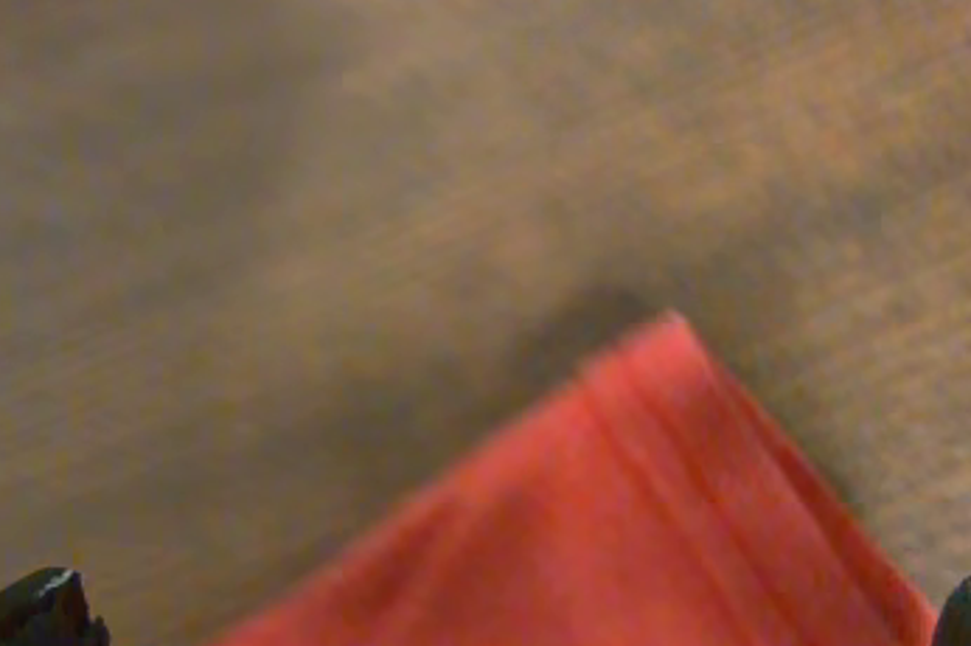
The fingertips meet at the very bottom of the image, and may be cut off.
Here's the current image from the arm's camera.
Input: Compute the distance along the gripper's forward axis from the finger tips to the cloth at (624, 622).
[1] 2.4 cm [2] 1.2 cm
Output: [2] 1.2 cm
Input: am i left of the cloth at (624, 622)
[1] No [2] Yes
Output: [2] Yes
